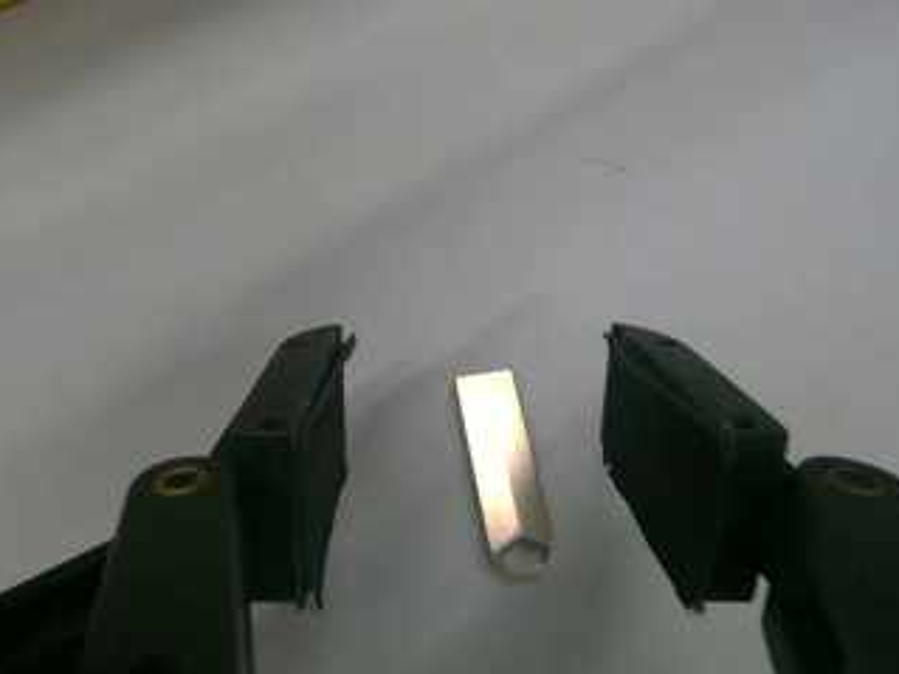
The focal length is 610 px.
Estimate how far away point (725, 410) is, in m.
0.07
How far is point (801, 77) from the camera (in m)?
0.16
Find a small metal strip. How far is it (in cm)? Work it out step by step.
Location: (517, 525)
Endpoints: (479, 372), (530, 577)
Size in pixels = √((530 − 479)² + (577 − 372)²) = 211 px
Real size ≈ 4.0 cm
Distance = focal length × real size ÷ size in pixels = 610 × 4.0 ÷ 211 = 11.6 cm
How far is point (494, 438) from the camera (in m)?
0.12
